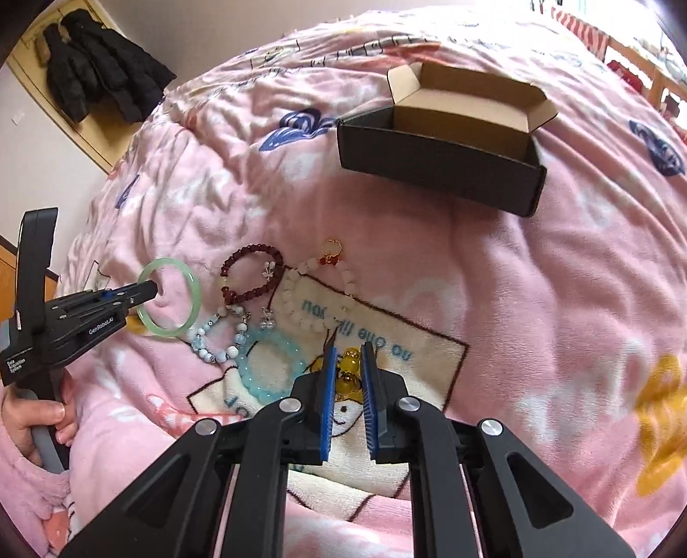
What's the distance to the spot at (141, 313) from the camera position? (Unit: centimetres) Digits only. -> 23.1
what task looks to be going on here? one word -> Tidying
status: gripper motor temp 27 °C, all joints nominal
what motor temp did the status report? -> 27 °C
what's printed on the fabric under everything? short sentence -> It has blue butterfly-like shapes, a yellow shape and some lettering on pink.
What's the range from the camera to the open cardboard box @ (444, 143)? (Unit: centimetres) Digits only. -> 14.5
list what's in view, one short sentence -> An open black box, several bracelets, a pink blanket, two grippers, a hand and some dark jackets hanging up.
Camera-to-spot at (560, 400) range? (Unit: centimetres) Digits only. -> 11.9
